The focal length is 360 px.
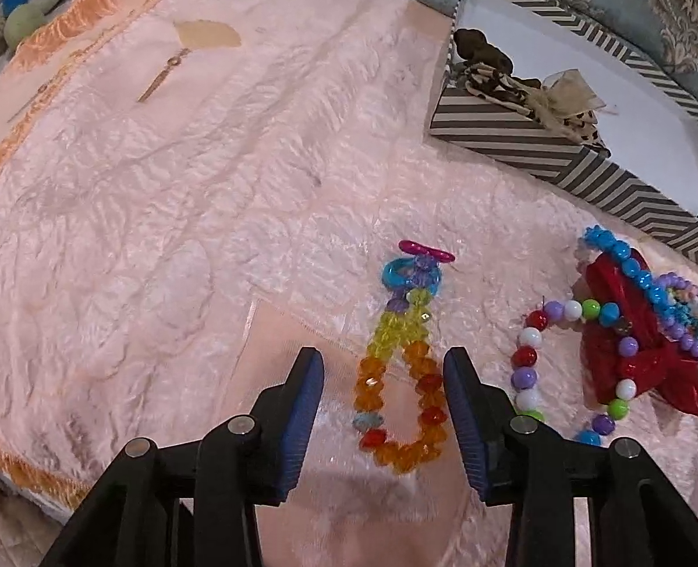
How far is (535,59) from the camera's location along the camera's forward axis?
22.3cm

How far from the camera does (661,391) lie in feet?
0.411

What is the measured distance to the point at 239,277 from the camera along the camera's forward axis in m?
0.130

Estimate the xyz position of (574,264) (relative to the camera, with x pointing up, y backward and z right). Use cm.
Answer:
(0.8, -15.5, 11.3)

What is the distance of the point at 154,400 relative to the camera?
0.371 feet

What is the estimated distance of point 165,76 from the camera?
184 millimetres

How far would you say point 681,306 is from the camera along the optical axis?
13.9 centimetres

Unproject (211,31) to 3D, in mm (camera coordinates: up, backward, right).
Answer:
(186, -206, -110)

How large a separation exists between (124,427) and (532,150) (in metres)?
0.224

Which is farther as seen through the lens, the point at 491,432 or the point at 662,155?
the point at 662,155

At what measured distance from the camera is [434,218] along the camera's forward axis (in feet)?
0.501

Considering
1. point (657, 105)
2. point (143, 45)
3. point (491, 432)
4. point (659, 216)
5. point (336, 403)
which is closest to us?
point (491, 432)

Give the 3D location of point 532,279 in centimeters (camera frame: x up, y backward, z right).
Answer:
(0.1, -14.8, 8.3)

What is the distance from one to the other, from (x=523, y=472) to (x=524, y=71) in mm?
271

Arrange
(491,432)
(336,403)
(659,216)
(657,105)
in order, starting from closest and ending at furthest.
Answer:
(491,432) < (336,403) < (659,216) < (657,105)

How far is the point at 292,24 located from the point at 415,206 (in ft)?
0.606

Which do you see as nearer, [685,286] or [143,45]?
[685,286]

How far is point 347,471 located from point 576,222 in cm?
16.8

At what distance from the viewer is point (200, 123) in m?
0.168

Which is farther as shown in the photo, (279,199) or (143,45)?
(143,45)

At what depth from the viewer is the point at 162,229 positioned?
13.4 centimetres

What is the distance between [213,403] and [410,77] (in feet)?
0.672

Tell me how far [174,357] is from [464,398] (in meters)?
0.099
